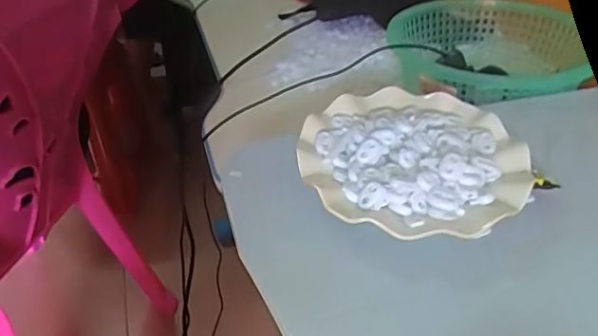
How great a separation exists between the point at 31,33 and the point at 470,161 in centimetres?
43.2

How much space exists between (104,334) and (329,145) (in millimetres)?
1321

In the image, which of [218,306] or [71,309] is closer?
[218,306]

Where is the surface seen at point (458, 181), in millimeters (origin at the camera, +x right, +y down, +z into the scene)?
(119, 10, 403)

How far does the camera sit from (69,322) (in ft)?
5.269

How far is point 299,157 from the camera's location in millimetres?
426

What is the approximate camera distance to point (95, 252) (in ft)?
4.783

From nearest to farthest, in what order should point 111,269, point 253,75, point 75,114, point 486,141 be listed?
1. point 486,141
2. point 253,75
3. point 75,114
4. point 111,269

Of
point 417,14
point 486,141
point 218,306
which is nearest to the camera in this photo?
point 486,141

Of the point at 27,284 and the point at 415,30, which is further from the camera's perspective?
the point at 27,284

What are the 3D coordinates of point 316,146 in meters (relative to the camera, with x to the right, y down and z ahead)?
(0.014, -0.017, 0.443)

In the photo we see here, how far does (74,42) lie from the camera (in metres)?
0.555

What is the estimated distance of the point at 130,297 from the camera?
1418 mm

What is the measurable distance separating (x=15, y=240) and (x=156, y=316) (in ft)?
1.863

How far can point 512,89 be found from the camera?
1.817 feet

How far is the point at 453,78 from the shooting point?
560 mm

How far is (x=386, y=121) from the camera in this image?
452 millimetres

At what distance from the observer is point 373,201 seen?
15.48 inches

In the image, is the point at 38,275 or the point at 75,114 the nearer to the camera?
the point at 75,114

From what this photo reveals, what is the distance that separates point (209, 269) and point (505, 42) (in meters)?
0.709

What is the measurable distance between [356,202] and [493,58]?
17.61 inches

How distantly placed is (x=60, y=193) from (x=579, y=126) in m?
0.761

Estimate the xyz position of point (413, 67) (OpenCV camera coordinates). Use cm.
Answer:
(15.1, -13.2, 72.0)
